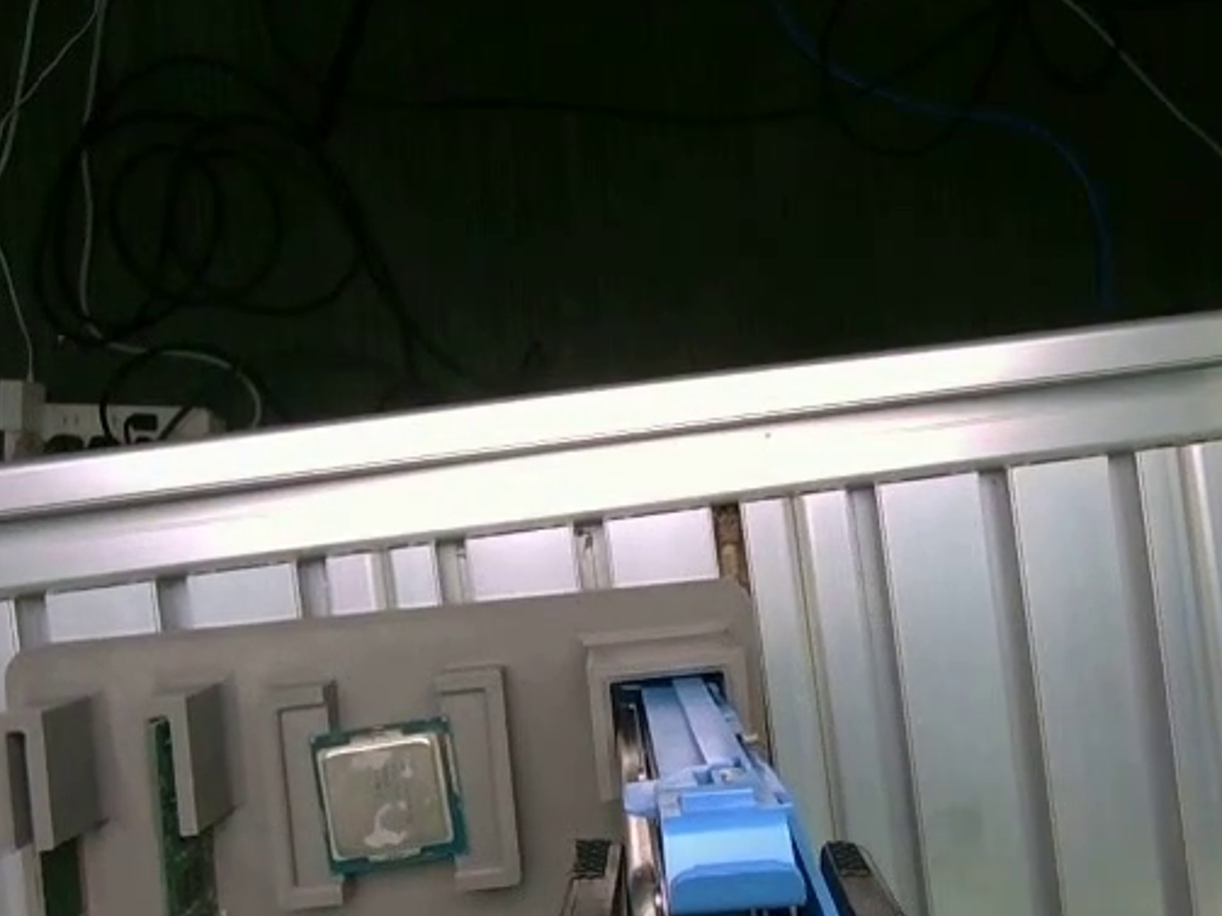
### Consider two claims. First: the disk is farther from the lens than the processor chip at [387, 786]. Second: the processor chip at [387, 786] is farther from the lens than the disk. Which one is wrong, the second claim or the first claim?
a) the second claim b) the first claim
b

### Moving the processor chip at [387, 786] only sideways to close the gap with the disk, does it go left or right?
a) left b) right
b

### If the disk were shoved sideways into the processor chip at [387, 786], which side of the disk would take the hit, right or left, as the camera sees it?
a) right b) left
b

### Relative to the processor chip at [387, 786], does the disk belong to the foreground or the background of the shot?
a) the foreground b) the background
a

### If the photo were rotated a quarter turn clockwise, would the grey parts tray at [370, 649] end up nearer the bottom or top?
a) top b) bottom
a

